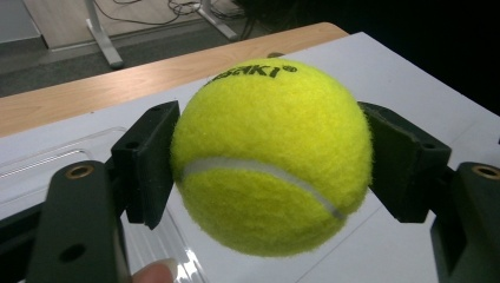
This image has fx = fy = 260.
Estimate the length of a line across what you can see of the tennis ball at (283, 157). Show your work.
True size ≈ 6.8 cm
Edges: (171, 157), (370, 157)
Size in the image = 370 − 171 = 199 px
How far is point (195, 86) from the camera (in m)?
0.39
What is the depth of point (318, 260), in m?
0.25
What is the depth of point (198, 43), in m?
1.69
